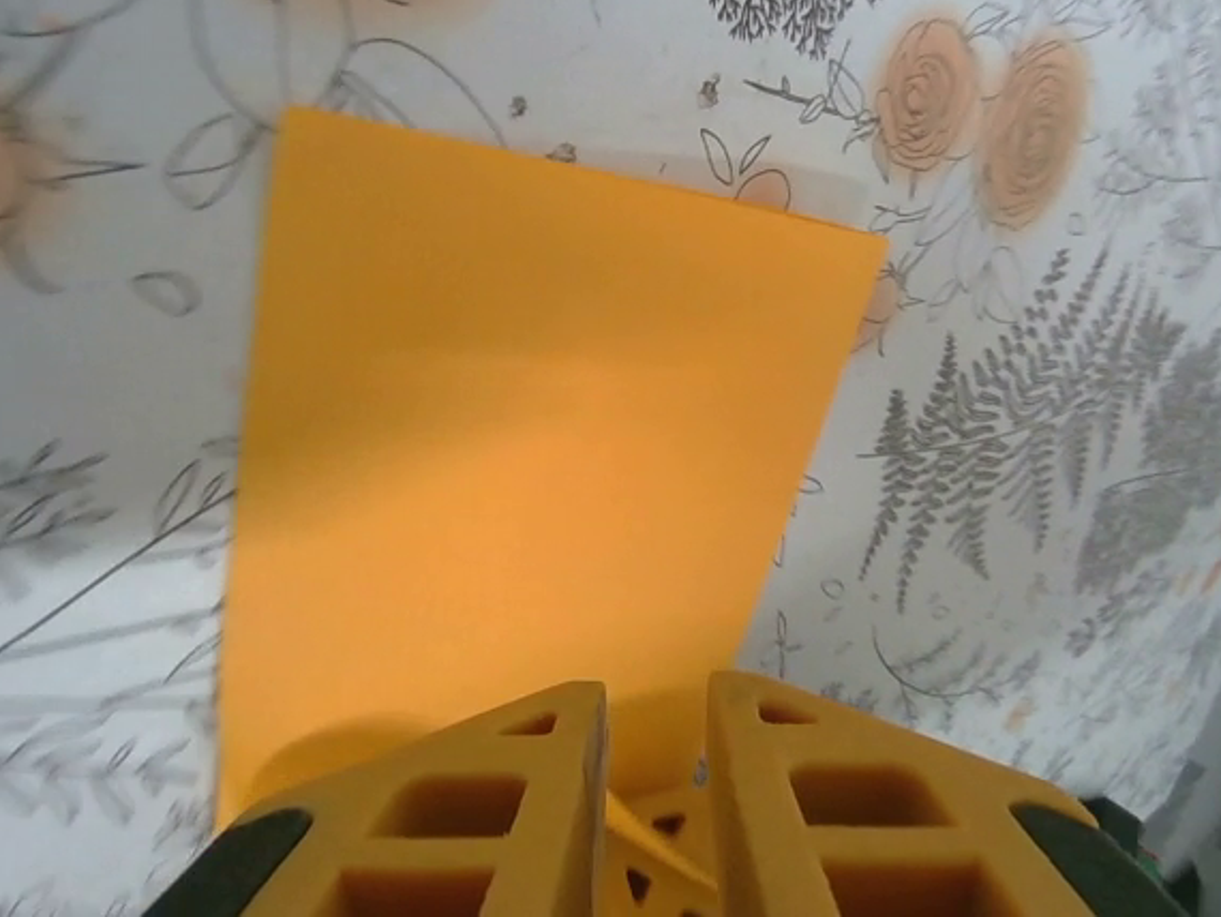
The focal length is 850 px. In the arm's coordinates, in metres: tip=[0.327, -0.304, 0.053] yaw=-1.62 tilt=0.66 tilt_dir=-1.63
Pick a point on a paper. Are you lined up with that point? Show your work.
Paper: at (521, 446)
Going straight down, the gripper lands at: (473, 541)
Gap right in the image: about 0.009 m
Gap up in the image: about 0.013 m
Image right, in the arm's axes = (cos(yaw), sin(yaw)) = (cos(-1.62), sin(-1.62)) = (-0.049, -0.999)
Image up, in the arm's axes = (-sin(yaw), cos(yaw)) = (0.999, -0.049)
Move = gap right * image right + gap up * image up = 0.009 * (-0.049, -0.999) + 0.013 * (0.999, -0.049) = (0.013, -0.010) m
Goal = tip + move = (0.327, -0.304) + (0.013, -0.010) = (0.340, -0.314) m
Distance to move = sqrt(0.013^2 + (-0.010)^2) = 0.016 m
Lined up (within 0.02 m)? 0.016 < 0.02, so yes
